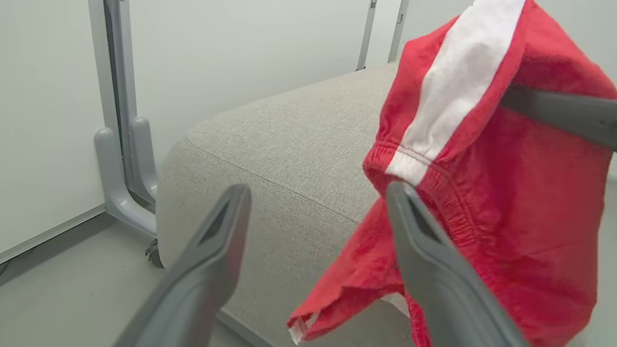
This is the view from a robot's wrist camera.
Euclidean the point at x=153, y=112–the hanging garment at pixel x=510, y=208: 0.766 m
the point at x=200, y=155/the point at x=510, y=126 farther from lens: The point at x=200, y=155
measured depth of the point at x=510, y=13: 0.182 m
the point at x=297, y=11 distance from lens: 1.079 m
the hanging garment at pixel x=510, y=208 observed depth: 0.206 m
